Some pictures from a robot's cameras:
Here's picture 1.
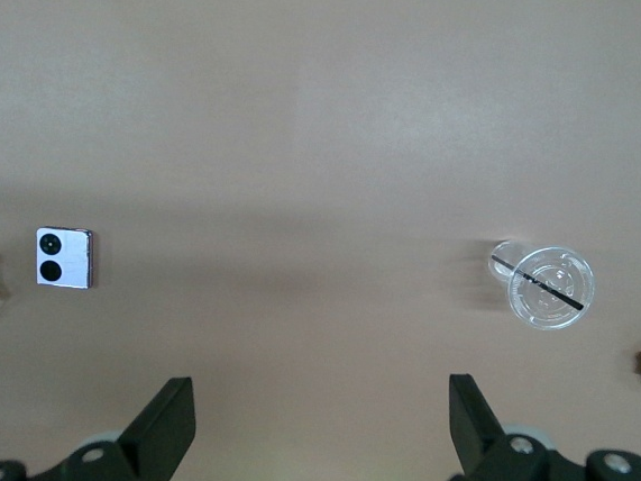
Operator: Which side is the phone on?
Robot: left
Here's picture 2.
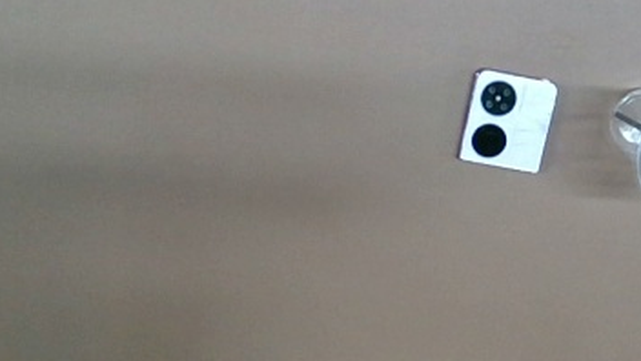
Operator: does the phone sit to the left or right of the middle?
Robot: right
